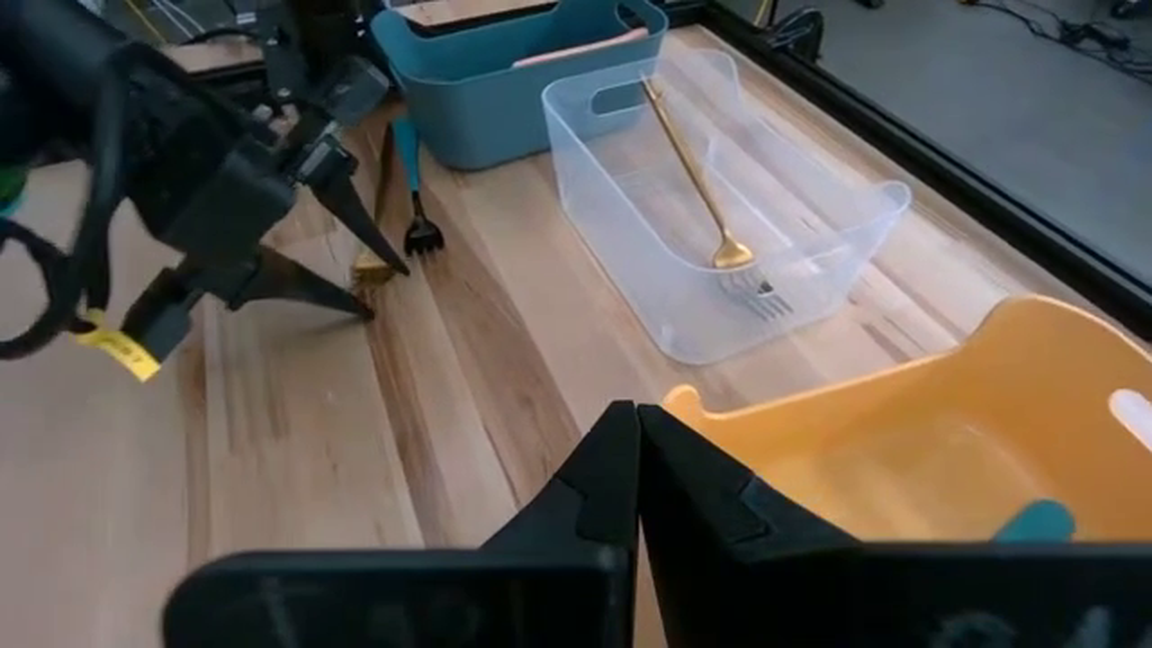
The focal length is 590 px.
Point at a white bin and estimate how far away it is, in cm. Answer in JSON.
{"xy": [814, 222], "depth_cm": 40.8}
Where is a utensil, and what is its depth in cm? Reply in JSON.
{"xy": [746, 285], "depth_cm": 27.5}
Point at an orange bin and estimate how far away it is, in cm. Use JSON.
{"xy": [918, 450], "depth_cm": 28.7}
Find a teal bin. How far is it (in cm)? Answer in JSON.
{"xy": [474, 98], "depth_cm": 39.8}
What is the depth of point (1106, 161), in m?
1.920
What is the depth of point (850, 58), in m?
2.395
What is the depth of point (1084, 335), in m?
0.242
